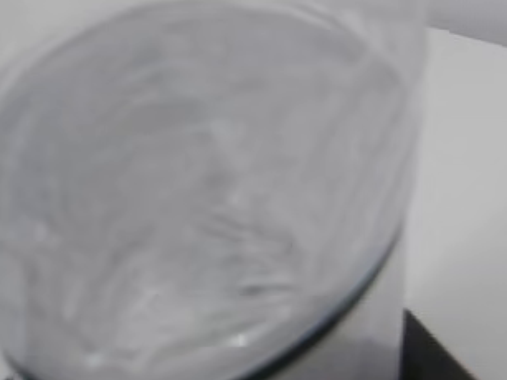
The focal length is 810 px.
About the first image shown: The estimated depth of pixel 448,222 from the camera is 27 cm.
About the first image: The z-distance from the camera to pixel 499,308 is 24 cm.
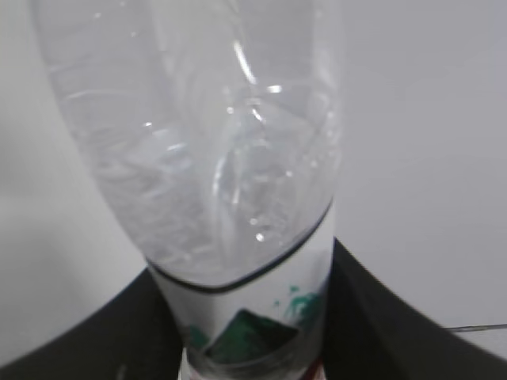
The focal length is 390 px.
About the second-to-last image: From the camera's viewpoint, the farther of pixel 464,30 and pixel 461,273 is pixel 464,30.
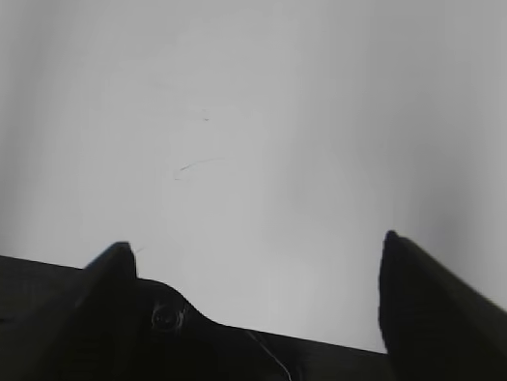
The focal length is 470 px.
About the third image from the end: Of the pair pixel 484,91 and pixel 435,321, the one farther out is pixel 484,91.
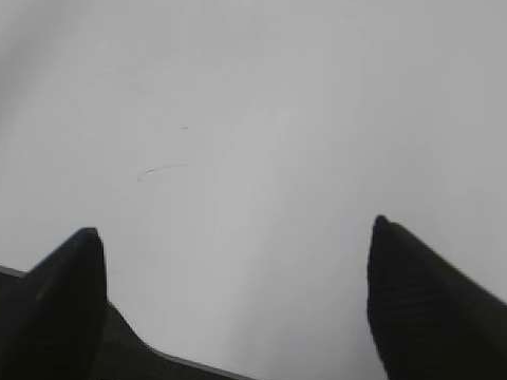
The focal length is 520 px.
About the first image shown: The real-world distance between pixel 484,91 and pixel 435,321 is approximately 14 cm.
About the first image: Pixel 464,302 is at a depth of 24 cm.
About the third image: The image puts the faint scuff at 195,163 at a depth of 41 cm.
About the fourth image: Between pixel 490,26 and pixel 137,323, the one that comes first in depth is pixel 137,323.
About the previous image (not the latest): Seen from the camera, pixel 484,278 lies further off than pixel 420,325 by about 27 cm.
